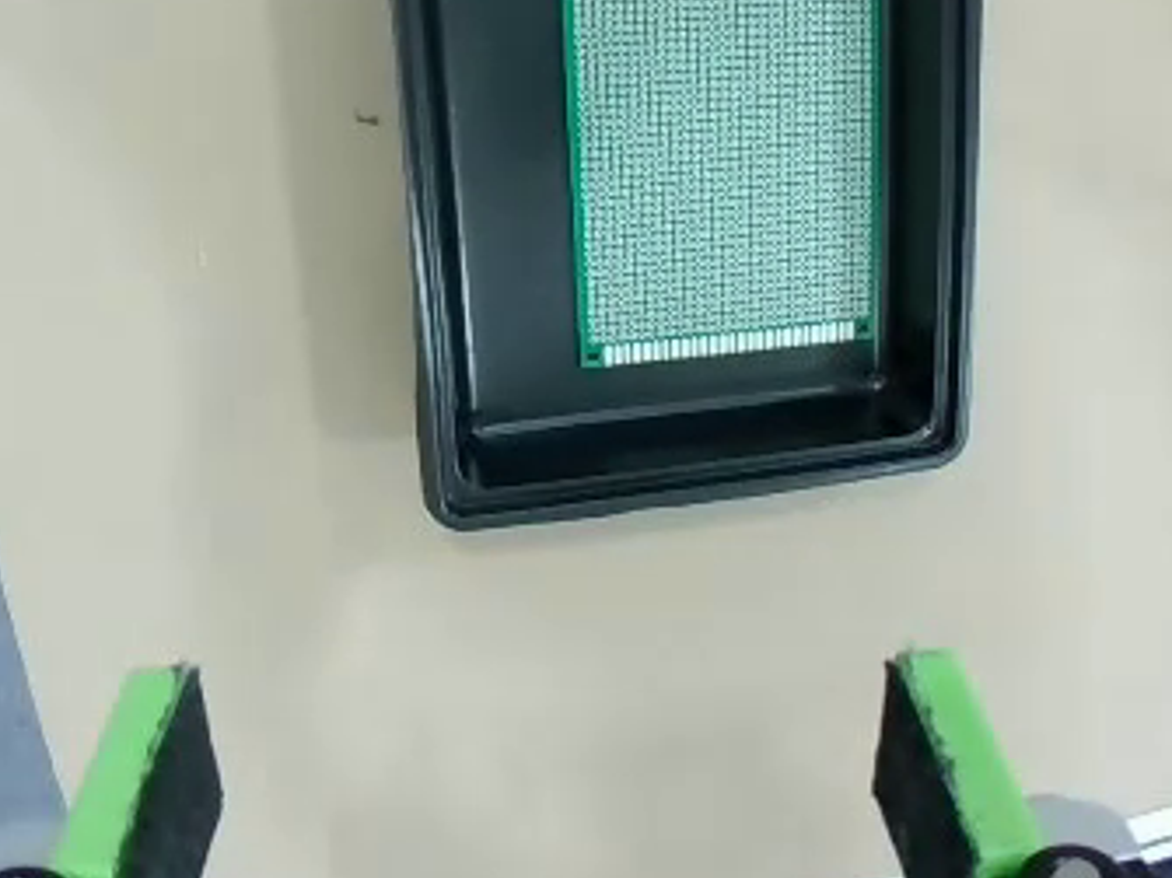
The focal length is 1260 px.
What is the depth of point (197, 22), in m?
0.28
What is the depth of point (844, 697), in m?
0.37
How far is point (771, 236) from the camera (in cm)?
31.7
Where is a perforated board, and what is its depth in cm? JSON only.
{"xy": [718, 127], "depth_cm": 30.6}
